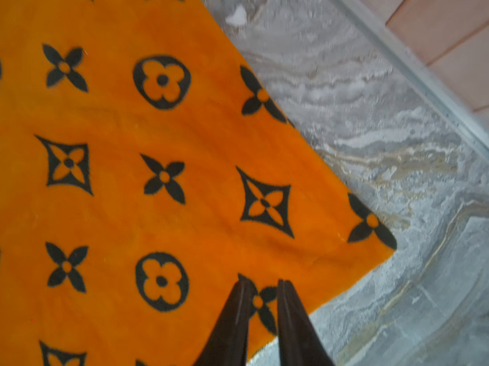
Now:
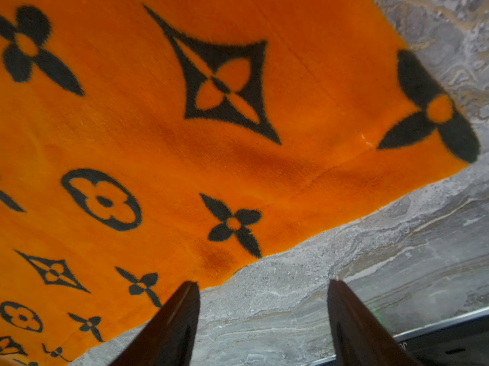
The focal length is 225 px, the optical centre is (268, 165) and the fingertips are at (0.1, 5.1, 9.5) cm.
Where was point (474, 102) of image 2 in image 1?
[389, 219]
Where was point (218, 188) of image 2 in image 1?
[252, 268]
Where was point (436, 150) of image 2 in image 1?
[376, 242]
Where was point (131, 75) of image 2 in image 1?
[217, 195]
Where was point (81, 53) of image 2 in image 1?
[193, 183]
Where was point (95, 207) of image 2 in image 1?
[150, 287]
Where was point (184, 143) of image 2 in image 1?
[237, 235]
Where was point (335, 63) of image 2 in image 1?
[321, 196]
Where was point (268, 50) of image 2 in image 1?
[291, 189]
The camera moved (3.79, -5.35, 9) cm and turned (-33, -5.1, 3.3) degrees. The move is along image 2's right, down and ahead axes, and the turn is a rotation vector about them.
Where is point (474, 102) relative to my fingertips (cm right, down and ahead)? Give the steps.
Match in image 1: (389, 219)
Lens distortion: small
Without the rotation = (389, 219) rotated by (33, 5.1, -3.3) degrees = (422, 76)
Disparity in x = 422 - 474 = -52 px
Pixels from centre = 422 - 268 = 154 px
Depth = (focal length · move right - pixels from centre · move ahead) / disparity = (225 · 3.79 - 154 · 9) / (-52) = (852.75 - 1386) / (-52) = -533.25 / (-52) = 10.3 cm
Right of the camera ≈ 9.5 cm
Down from the camera ≈ -2.7 cm
Offset = (right, down, depth) - fingertips = (9.5, -2.7, 10.3) - (0.1, 5.1, 9.5) = (9.4, -7.8, 0.8) cm
Between the fingers? no
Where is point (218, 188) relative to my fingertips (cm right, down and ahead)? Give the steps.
Match in image 1: (252, 268)
Lens distortion: small
Without the rotation = (252, 268) rotated by (33, 5.1, -3.3) degrees = (275, 132)
Disparity in x = 275 - 218 = 57 px
Pixels from centre = 275 - 268 = 7 px
Depth = (focal length · move right - pixels from centre · move ahead) / disparity = (225 · 3.79 - 7 · 9) / 57 = (852.75 - 63) / 57 = 789.75 / 57 = 13.9 cm
Right of the camera = (x - centre x) · depth / focal length = (218 - 268) · 13.9 / 225 = -3.1 cm
Down from the camera = (y - centre y) · depth / focal length = (188 - 165) · 13.9 / 225 = 1.4 cm
Offset = (right, down, depth) - fingertips = (-3.1, 1.4, 13.9) - (0.1, 5.1, 9.5) = (-3.2, -3.7, 4.4) cm
Between the fingers? no
